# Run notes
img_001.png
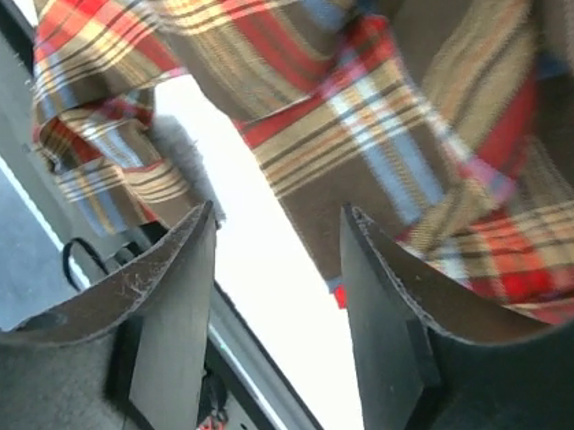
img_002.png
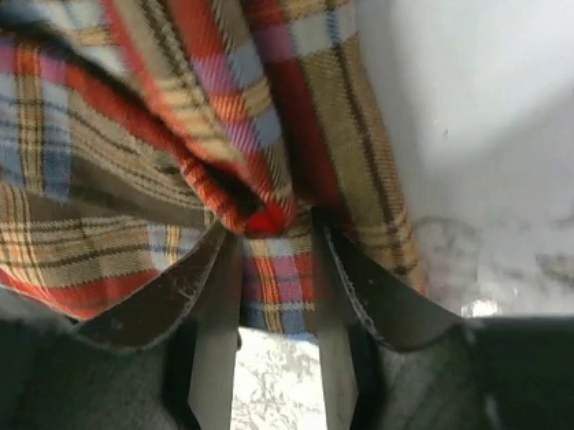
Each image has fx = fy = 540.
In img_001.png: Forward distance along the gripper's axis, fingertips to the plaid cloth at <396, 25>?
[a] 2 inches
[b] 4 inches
a

